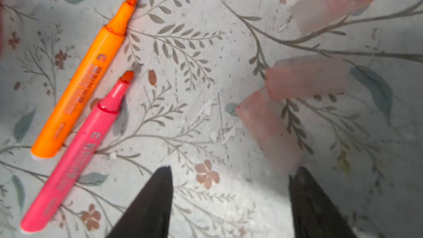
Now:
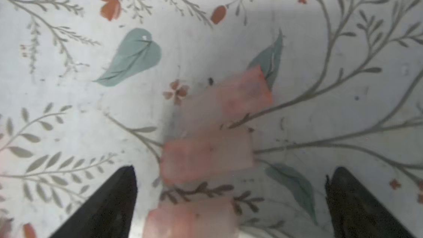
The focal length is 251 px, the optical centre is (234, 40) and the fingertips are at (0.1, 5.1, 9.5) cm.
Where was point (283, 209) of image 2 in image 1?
[360, 105]
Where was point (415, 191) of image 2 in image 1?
out of view
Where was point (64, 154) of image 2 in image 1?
[186, 25]
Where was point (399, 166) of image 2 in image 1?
out of view
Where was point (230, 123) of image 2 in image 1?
[325, 25]
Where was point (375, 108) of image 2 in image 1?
out of view
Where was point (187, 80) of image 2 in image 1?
out of view
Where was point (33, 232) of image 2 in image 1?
[155, 77]
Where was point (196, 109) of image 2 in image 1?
[297, 9]
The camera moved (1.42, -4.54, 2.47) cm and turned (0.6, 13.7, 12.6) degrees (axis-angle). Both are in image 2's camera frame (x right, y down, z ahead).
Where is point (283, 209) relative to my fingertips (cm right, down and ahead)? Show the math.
In image 1: (360, 105)
Lens distortion: small
Corrected for the turn = (360, 105) rotated by (-0.6, -13.7, -12.6) degrees = (302, 82)
Disparity in y = 82 - 209 = -127 px
Pixels from centre = 82 - 40 = 42 px
Depth = (focal length * move down - pixels from centre * move ahead) / disparity = (251 * (-4.54) - 42 * 2.47) / (-127) = (-1139.54 - 103.74) / (-127) = -1243.28 / (-127) = 9.8 cm
Right of the camera: about 1.9 cm
Down from the camera: about 6.2 cm
Offset = (right, down, depth) - fingertips = (1.9, 6.2, 9.8) - (0.1, 5.1, 9.5) = (1.8, 1.1, 0.3) cm
Would the fingertips close on that exact spot? maybe
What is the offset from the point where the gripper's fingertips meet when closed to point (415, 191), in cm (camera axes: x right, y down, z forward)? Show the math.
In image 1: out of view, so can't triangulate
Depth: about 9.8 cm
Right of the camera: about 7.1 cm
Down from the camera: about 5.5 cm
Offset = (right, down, depth) - fingertips = (7.1, 5.5, 9.8) - (0.1, 5.1, 9.5) = (7.0, 0.4, 0.3) cm
Would the fingertips close on that exact spot? no
